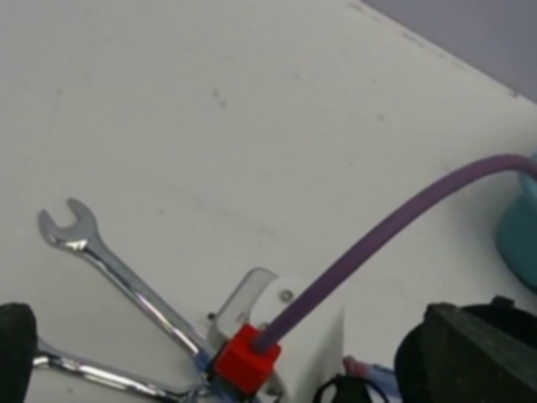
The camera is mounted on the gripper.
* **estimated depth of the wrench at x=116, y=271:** 44.5cm
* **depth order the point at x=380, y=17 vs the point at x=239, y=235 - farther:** the point at x=380, y=17
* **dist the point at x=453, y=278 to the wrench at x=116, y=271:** 31.7cm
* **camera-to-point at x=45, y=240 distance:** 43.5cm
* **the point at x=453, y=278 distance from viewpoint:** 59.7cm
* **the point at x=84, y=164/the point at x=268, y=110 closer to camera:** the point at x=84, y=164
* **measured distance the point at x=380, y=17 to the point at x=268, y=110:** 23.5cm
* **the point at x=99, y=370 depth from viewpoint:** 40.4cm
